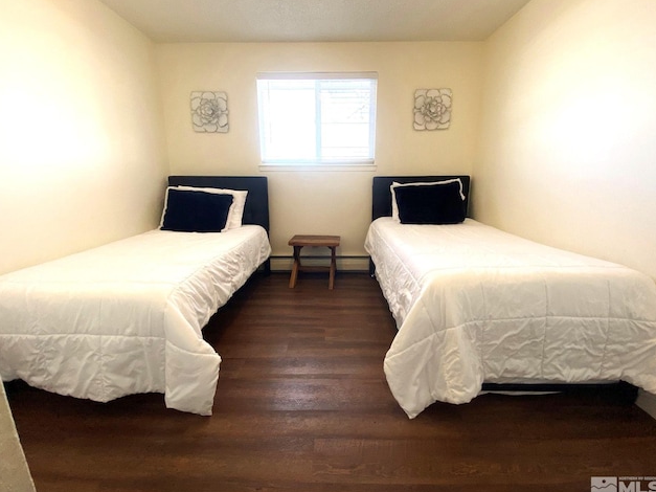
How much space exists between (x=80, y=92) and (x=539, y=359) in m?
3.12

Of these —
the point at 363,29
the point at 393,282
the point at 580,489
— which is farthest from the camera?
the point at 363,29

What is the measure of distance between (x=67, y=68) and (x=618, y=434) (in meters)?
3.53

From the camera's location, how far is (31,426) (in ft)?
4.49

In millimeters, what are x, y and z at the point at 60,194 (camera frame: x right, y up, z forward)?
(-1682, 325, 1977)

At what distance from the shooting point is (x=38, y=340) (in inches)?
52.7

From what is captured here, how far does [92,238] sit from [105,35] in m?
1.53

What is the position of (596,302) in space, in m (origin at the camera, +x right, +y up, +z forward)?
(1.17, -0.24, 1.36)

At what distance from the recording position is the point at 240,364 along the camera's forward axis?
1807 millimetres

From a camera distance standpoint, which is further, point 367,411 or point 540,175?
point 540,175

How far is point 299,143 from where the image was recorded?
10.9ft

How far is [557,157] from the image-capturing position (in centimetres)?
206

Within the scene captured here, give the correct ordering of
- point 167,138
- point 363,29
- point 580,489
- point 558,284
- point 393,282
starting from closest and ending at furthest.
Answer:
point 580,489 → point 558,284 → point 393,282 → point 363,29 → point 167,138

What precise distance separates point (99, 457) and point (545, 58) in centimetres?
331

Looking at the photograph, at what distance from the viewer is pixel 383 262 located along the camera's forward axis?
2.42m

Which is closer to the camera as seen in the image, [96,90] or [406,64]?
[96,90]

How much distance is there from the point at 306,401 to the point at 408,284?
0.78 metres

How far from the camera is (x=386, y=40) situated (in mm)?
2972

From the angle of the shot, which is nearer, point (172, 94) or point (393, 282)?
point (393, 282)

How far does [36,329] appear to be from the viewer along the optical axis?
1.33 meters

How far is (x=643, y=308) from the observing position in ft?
4.44

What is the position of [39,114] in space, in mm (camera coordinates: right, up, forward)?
(-1670, 760, 1821)

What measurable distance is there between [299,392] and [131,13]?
120 inches
